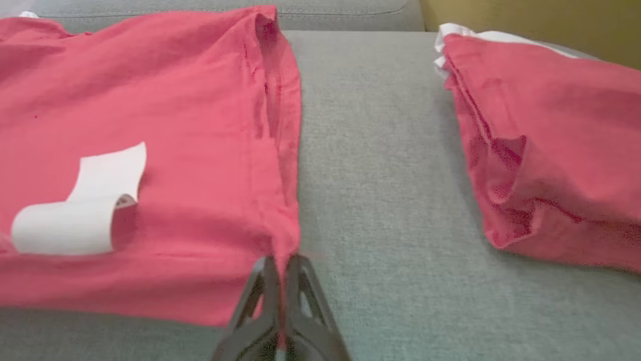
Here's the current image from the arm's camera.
- Is the surface at (331, 153) nearer the camera than the surface at (637, 54) is?
- yep
- Tell me the distance from the viewpoint to the surface at (26, 84). Use centimetres. No need to be exact. Answer in a sentence.
- I'd estimate 23cm.
- Which has the larger distance to the camera, the surface at (361, 0) or the surface at (520, 223)? Answer in a sentence.
- The surface at (361, 0) is the farther one.
- What depth does the camera see the surface at (563, 114) at, in centimetres? No need to be exact. Tell me briefly.
- Roughly 20cm.
- dist the surface at (563, 114) to the surface at (26, 84), in centimetres? No need to be exact. Tell me briefly.
- Approximately 29cm.
